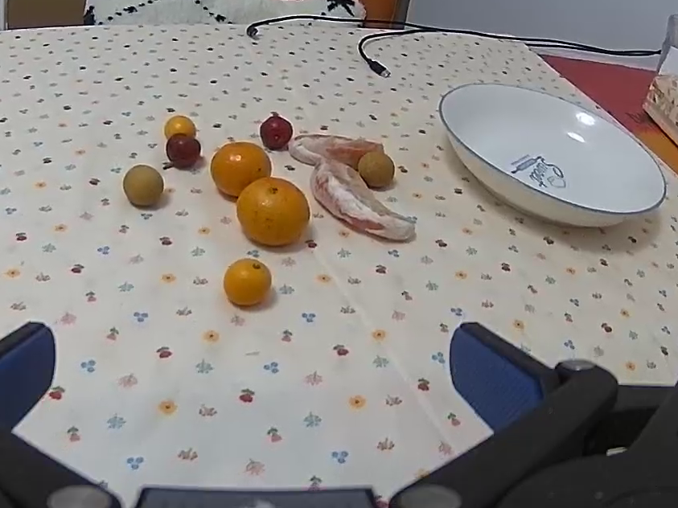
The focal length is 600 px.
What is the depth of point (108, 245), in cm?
34.9
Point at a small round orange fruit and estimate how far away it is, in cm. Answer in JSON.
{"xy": [273, 212], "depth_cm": 34.7}
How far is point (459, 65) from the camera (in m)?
0.68
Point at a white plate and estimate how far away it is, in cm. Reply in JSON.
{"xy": [559, 161], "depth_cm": 48.9}
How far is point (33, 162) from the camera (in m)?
0.41
